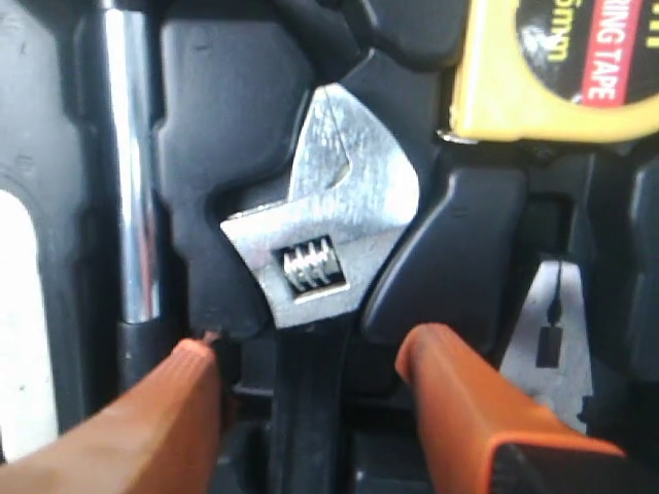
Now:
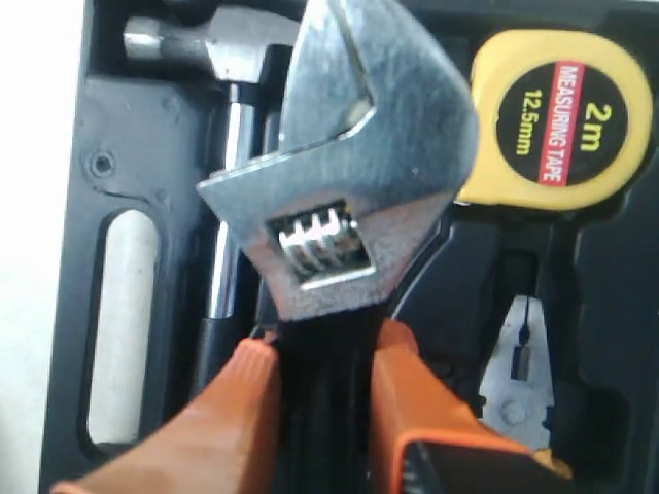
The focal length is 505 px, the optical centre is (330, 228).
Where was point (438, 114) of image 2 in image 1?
moved
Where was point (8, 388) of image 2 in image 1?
out of view
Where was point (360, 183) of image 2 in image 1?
moved
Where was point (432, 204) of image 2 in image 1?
moved
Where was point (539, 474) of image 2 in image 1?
on the gripper
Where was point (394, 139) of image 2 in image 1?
moved
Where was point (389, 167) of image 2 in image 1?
moved
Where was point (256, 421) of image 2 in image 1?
on the gripper
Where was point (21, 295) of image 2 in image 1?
out of view
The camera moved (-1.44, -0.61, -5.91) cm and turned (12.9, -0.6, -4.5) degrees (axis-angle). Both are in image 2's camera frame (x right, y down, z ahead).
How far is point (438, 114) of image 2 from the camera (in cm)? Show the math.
Match in image 1: it moved, so can't triangulate
Depth ≈ 8.9 cm
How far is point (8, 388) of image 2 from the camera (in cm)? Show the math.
Match in image 1: out of view, so can't triangulate
Depth ≈ 22.5 cm
